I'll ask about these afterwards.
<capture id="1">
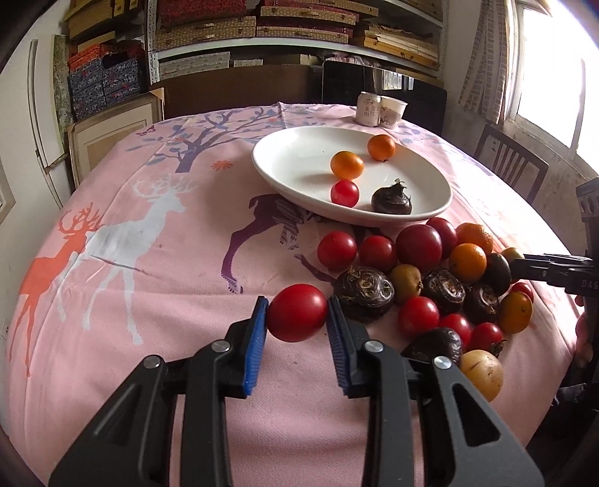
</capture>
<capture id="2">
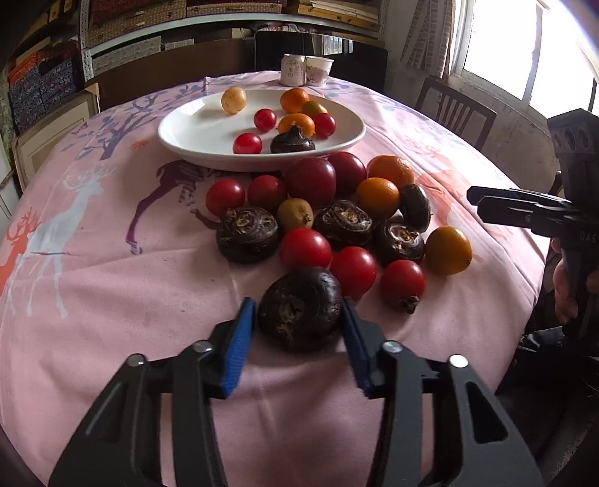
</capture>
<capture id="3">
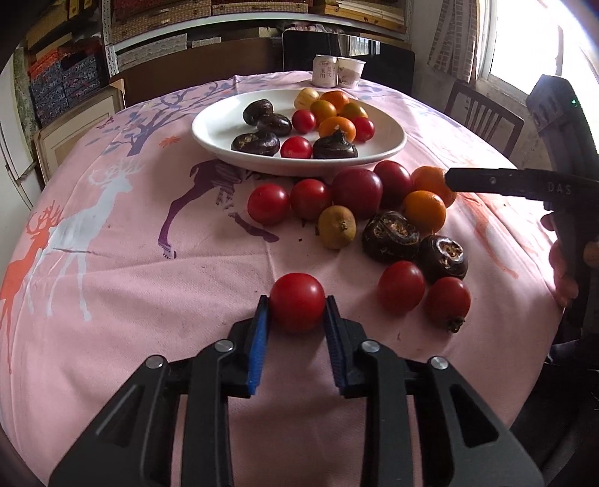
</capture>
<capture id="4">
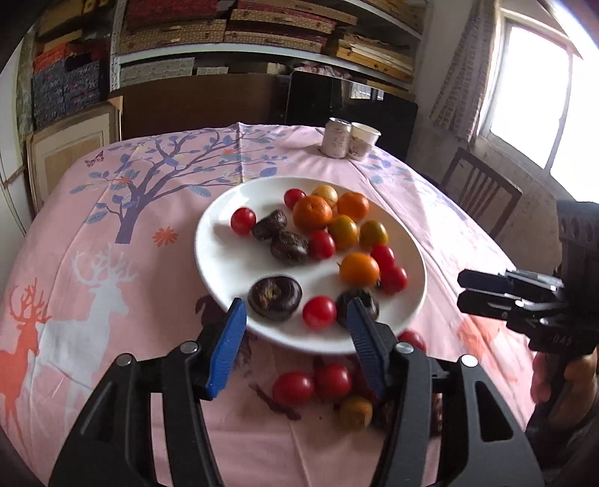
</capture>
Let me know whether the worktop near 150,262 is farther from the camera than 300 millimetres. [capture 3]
Nope.

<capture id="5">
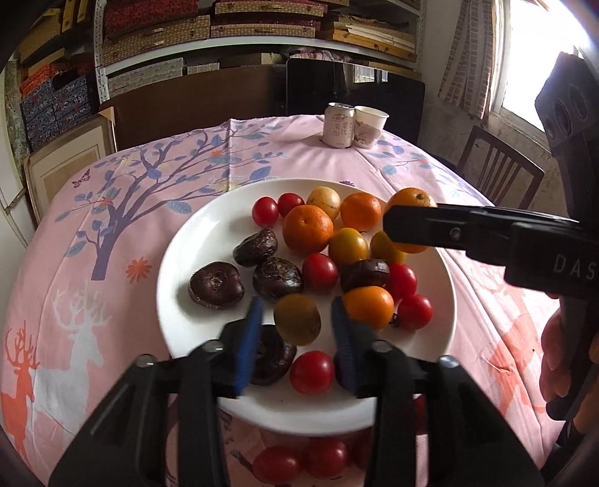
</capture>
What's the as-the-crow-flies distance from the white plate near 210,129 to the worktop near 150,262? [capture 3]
179 millimetres.

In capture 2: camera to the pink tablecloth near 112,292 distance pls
119 millimetres.

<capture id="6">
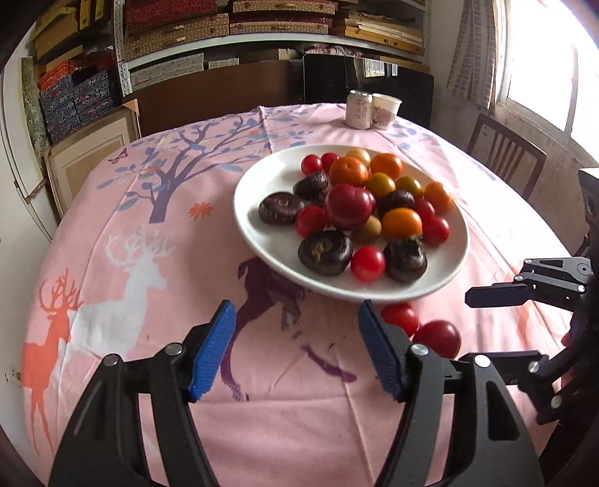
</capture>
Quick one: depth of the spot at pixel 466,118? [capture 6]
1045 millimetres.

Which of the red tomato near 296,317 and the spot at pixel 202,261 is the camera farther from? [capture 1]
The spot at pixel 202,261.

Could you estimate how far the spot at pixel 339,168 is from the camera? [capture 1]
259 millimetres.

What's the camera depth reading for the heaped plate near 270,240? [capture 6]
209 millimetres.

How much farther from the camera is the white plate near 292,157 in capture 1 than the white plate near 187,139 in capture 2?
67 millimetres.

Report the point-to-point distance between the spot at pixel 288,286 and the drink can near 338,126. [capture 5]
370 millimetres.

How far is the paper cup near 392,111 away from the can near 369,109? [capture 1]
66 millimetres.

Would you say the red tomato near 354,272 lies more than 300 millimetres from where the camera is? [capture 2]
Nope.

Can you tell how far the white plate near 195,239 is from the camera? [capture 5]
201 millimetres.

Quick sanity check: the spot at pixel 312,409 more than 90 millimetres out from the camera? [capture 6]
Yep.

